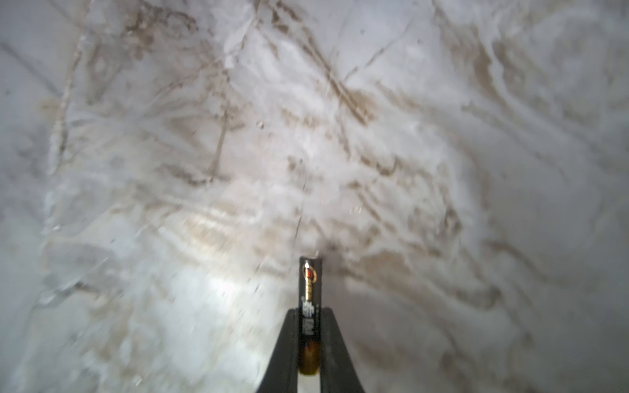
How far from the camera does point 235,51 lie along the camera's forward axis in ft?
0.392

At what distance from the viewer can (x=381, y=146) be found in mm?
110

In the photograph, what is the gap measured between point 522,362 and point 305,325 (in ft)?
0.334

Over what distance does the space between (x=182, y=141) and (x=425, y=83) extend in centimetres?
12.9

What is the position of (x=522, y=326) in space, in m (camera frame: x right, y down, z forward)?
(0.097, 0.057, 0.101)

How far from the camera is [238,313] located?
0.112 m

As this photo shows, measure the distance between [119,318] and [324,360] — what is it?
0.388ft

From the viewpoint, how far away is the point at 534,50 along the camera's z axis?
0.349 feet

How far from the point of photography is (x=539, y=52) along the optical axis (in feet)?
0.348

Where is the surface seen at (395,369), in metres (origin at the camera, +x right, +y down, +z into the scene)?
(0.041, 0.078, 0.104)

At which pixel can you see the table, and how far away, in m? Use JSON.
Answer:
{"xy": [170, 153], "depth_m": 0.120}

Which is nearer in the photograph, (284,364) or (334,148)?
(284,364)

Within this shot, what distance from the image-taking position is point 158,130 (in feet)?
0.397

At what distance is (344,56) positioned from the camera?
4.49 inches

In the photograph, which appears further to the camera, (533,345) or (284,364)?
(533,345)

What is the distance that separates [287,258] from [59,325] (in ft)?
0.430

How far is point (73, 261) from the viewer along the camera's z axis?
122 millimetres

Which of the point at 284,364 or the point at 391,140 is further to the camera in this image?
the point at 391,140
